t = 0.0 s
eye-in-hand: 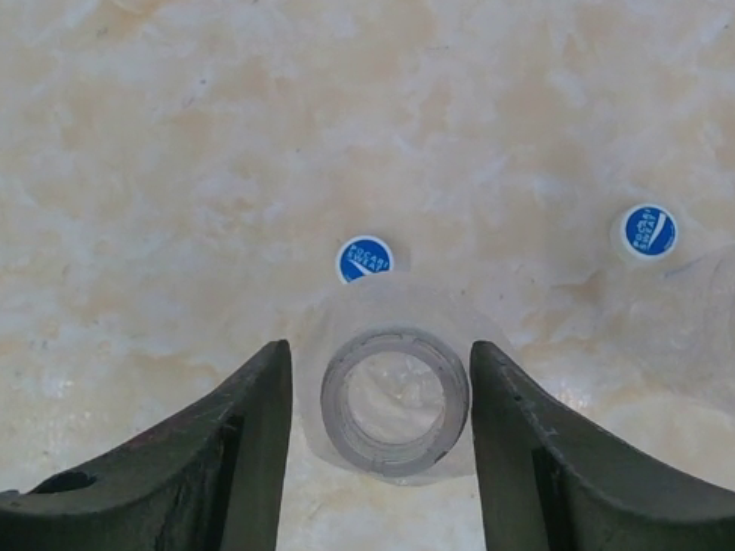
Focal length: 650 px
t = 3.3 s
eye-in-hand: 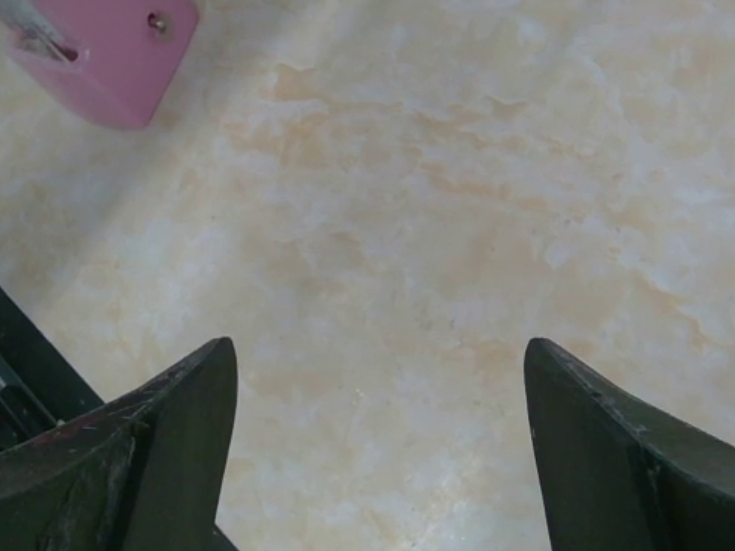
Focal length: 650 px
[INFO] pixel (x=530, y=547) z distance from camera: 0.335 meters
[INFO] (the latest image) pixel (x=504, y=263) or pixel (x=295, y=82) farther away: pixel (x=295, y=82)
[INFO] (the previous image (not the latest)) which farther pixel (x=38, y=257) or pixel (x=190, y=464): pixel (x=38, y=257)
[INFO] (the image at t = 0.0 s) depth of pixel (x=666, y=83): 0.340 meters
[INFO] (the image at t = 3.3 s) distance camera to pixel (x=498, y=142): 0.397 meters
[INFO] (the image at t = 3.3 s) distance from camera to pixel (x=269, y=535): 0.378 meters
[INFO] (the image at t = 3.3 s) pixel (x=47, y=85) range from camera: 0.470 meters
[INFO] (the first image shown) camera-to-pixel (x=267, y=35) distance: 0.359 meters
